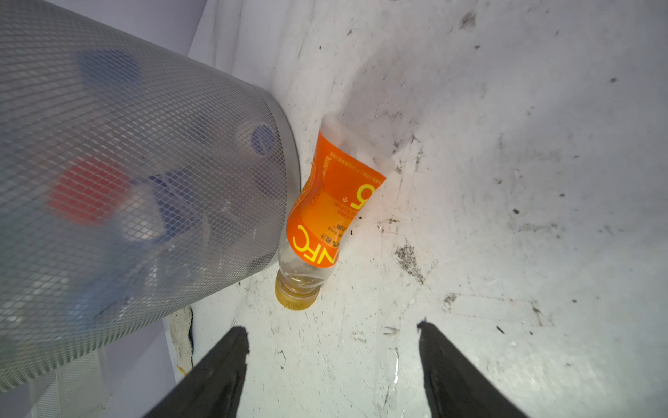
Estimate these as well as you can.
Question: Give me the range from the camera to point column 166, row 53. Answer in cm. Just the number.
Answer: 18.1

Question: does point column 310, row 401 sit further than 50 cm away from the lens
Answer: no

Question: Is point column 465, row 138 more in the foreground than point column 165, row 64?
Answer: yes

